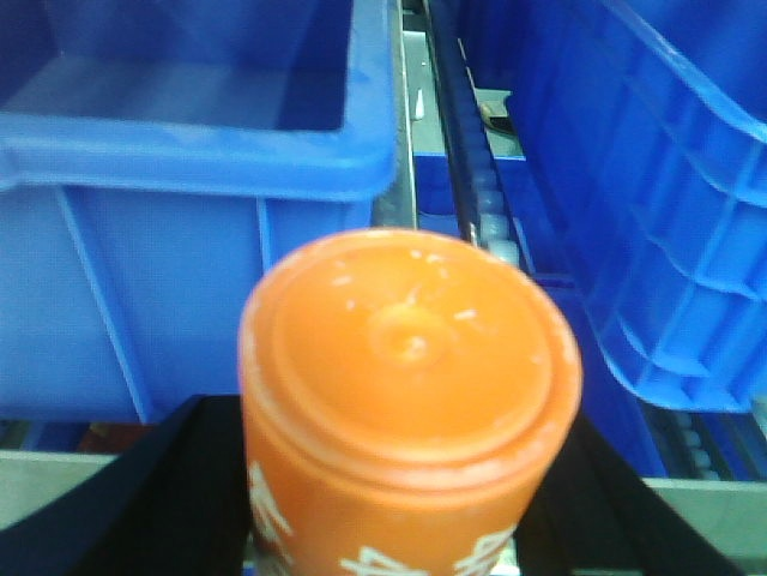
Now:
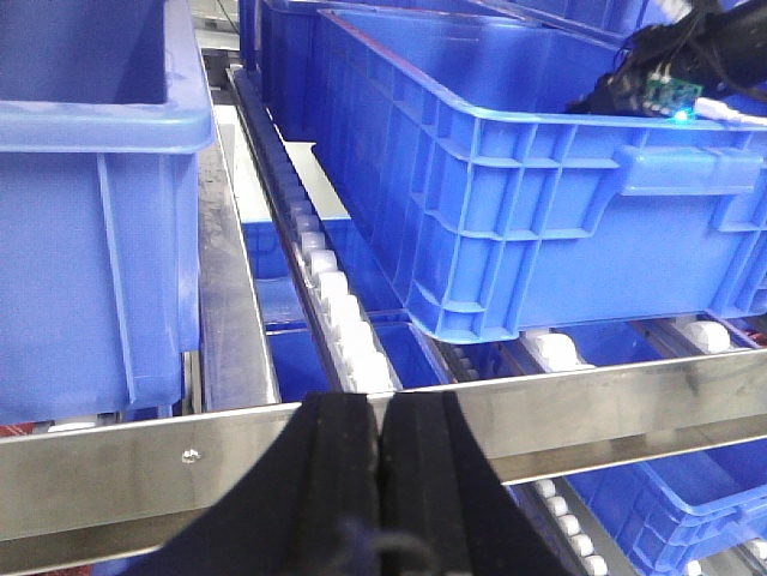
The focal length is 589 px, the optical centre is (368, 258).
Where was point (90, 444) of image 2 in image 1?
hidden
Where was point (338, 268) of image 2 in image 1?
[519, 265]
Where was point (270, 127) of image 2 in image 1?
[461, 70]
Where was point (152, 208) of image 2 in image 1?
hidden
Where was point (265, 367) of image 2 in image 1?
hidden
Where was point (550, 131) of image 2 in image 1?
out of view
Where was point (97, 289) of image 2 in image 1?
hidden
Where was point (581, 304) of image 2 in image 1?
out of view
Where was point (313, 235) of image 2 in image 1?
[494, 221]
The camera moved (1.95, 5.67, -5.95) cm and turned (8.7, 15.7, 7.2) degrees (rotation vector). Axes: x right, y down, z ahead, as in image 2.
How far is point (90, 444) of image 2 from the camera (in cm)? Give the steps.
Same point in image 1: hidden, so can't triangulate
Estimated depth ≈ 27.4 cm
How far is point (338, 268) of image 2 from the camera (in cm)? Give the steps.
Same point in image 1: (519, 265)
Lens distortion: small
Corrected for the turn = (519, 265) rotated by (-8.7, -15.7, -7.2) degrees = (361, 345)
Shift in y = 345 - 268 = 77 px
Pixels from centre = 345 - 258 = 87 px
Depth = (focal length · move down - pixels from centre · move ahead) / shift = (589 · 5.67 - 87 · (-5.95)) / 77 = (3339.63 - (-517.65)) / 77 = 3857.28 / 77 = 50.1 cm
